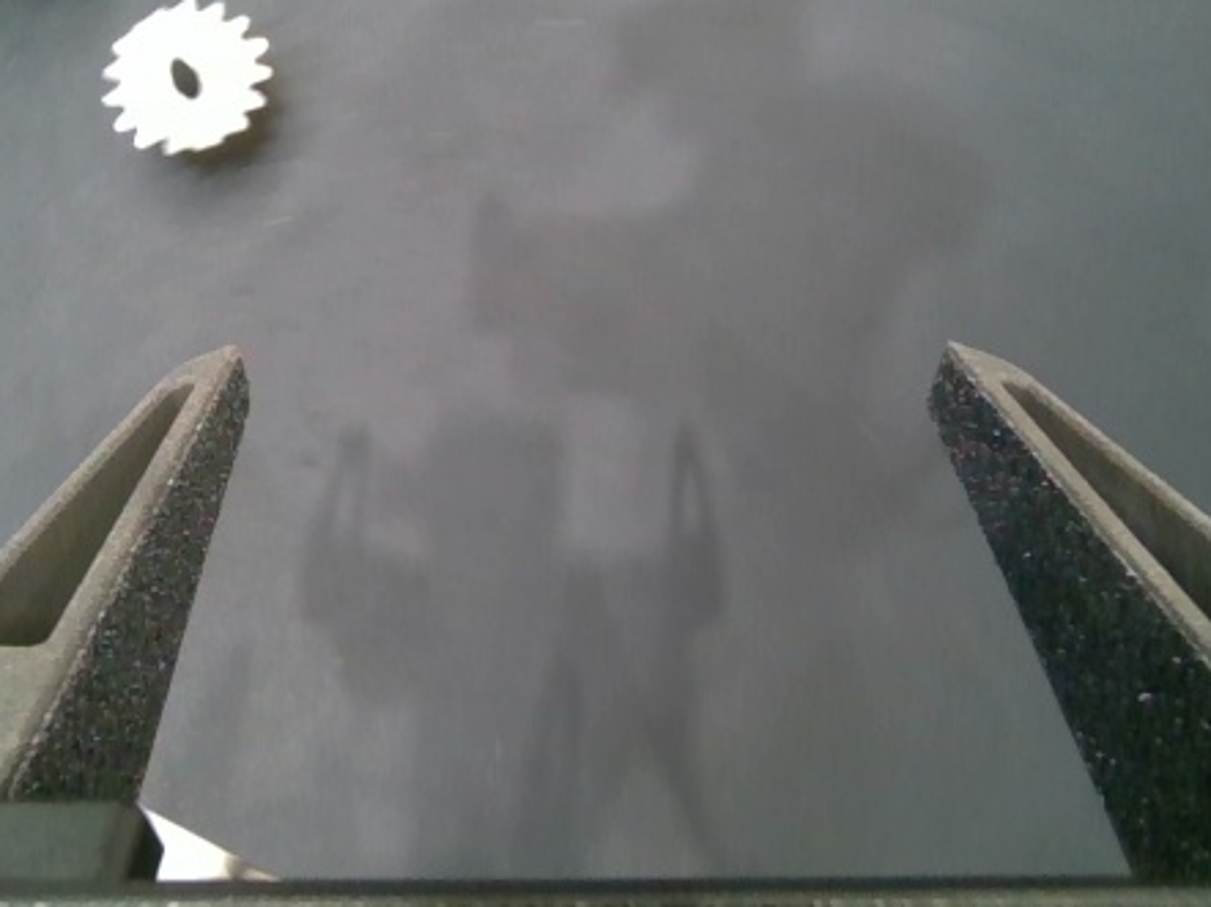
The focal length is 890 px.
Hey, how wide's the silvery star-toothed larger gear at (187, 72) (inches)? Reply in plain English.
Close to 1.8 in.
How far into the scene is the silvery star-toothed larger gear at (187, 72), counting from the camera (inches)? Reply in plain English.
Around 10.0 in.
